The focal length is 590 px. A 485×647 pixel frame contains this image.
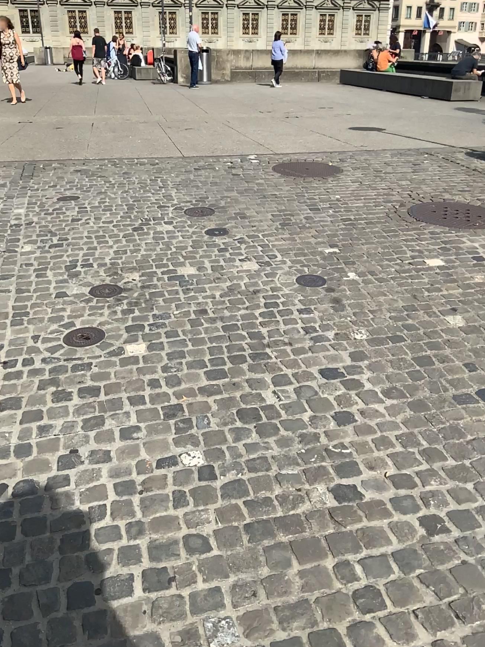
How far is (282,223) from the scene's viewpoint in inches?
176

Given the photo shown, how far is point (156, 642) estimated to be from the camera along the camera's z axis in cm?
157

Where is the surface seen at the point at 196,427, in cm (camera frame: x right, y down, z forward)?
(-18, 41, 235)

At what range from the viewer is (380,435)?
231cm

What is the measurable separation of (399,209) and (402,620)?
12.3ft

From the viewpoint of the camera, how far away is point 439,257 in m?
3.93

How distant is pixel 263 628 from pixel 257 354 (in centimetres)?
139

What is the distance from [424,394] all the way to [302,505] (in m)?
0.86

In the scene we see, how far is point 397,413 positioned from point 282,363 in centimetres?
58

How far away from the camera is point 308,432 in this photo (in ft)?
7.65

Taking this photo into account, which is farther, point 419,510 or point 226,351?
point 226,351

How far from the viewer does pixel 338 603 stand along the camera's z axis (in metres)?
1.67

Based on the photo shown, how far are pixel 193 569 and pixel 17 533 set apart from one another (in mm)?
576

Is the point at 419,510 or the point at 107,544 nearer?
the point at 107,544

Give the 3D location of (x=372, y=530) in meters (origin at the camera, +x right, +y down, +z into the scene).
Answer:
(0.41, 0.66, 1.90)

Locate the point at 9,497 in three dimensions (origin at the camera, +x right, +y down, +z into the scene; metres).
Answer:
(-0.79, 0.59, 2.01)

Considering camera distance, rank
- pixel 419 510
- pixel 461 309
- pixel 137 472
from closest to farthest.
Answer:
1. pixel 419 510
2. pixel 137 472
3. pixel 461 309

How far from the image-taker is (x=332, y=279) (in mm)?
3598

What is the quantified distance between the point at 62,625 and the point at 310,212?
369 centimetres

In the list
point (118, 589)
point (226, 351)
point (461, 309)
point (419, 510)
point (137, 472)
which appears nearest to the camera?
point (118, 589)

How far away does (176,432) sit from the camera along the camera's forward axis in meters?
2.32

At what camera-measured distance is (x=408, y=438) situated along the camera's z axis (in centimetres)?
229
